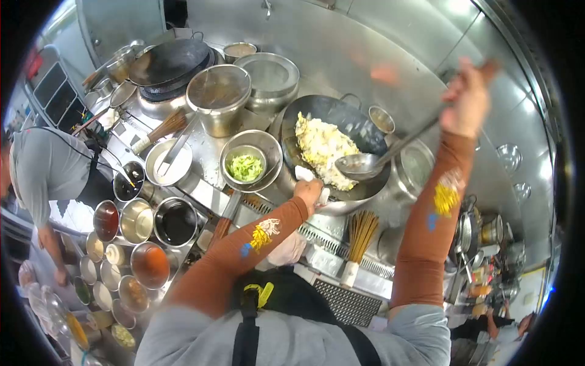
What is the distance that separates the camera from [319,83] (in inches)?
38.91

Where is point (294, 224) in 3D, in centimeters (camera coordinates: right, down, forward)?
(2.4, 8.4, 39.6)

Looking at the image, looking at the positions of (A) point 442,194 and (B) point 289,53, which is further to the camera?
(B) point 289,53

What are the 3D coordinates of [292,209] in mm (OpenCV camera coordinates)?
(21, 53, 399)

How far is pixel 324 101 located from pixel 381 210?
1.878ft

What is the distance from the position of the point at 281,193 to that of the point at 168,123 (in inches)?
22.97

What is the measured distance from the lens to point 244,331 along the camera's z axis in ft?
0.59

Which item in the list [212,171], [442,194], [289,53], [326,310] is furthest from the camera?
[289,53]

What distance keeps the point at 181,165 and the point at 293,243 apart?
0.48 meters

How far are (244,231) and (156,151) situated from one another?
50.2cm

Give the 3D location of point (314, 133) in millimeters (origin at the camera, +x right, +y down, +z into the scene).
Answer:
(112, -186, 659)

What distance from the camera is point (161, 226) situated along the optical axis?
0.52 meters

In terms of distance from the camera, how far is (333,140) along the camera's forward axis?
0.65m

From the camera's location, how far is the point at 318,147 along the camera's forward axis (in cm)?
65.0

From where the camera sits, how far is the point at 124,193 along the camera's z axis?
545mm

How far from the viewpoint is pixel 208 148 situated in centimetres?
73.5

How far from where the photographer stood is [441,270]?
209mm

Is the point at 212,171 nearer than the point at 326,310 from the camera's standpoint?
No

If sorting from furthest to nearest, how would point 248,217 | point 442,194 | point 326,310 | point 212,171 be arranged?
point 212,171 → point 248,217 → point 326,310 → point 442,194

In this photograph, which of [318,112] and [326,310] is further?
[318,112]

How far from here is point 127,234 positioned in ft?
1.57

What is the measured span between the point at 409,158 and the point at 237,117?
856 mm

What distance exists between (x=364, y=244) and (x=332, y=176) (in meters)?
0.30
